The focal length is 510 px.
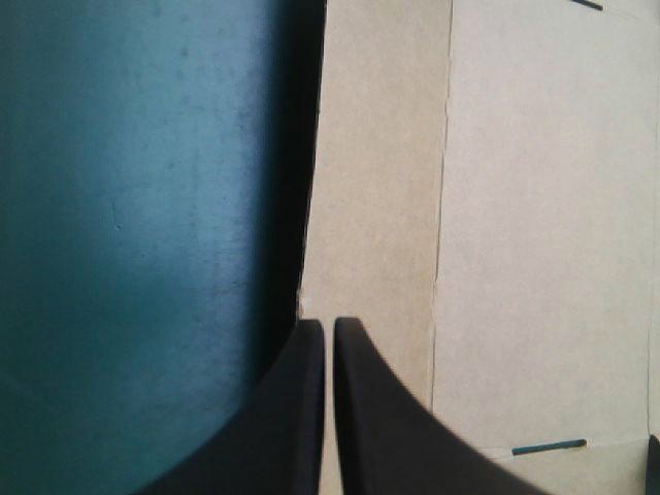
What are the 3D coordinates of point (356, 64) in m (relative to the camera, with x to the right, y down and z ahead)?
(0.016, -0.080, 0.259)

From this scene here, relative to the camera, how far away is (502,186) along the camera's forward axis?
30.2 centimetres

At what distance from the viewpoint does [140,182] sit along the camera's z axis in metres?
0.21

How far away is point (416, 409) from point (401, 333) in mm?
193

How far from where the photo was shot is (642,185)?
0.36m

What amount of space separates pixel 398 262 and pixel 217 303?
3.82 inches

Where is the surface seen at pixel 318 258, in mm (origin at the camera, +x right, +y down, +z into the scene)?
(-4, 18, 247)

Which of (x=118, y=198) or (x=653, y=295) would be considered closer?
(x=118, y=198)

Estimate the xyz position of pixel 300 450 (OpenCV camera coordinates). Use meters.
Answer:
(-0.003, 0.030, 0.068)

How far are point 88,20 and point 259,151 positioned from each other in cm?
8.6

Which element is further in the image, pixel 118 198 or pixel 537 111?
pixel 537 111

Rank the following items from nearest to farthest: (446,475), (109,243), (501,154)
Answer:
(446,475), (109,243), (501,154)

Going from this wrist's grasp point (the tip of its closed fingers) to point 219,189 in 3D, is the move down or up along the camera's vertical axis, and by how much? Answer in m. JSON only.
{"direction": "up", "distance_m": 0.046}

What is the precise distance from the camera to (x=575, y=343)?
1.068ft

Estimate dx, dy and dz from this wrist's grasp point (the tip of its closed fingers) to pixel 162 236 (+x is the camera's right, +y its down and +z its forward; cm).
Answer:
(-7.1, -2.5, 9.8)

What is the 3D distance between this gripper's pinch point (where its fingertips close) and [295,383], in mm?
34

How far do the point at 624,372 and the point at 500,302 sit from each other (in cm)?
12.1

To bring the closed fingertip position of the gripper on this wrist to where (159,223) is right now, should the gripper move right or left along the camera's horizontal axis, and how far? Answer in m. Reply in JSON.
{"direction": "left", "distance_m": 0.072}

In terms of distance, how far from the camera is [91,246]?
0.21m

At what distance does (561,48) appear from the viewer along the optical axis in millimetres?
324

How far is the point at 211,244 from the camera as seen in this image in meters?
0.23

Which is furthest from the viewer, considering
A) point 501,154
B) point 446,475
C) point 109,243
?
point 501,154

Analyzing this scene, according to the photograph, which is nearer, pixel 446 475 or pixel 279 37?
pixel 446 475

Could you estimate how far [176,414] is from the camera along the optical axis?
0.22 metres

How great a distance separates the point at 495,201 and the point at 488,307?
6.2 centimetres

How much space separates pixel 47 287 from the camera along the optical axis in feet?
0.66

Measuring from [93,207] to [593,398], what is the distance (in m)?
0.32
